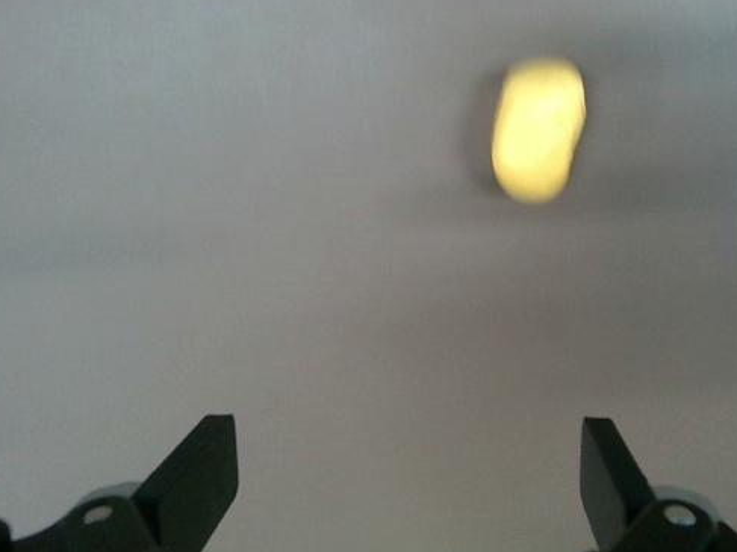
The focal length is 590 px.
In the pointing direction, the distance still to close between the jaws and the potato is 220 millimetres.
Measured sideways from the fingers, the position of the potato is 67 millimetres to the right.
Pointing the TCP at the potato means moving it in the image up.
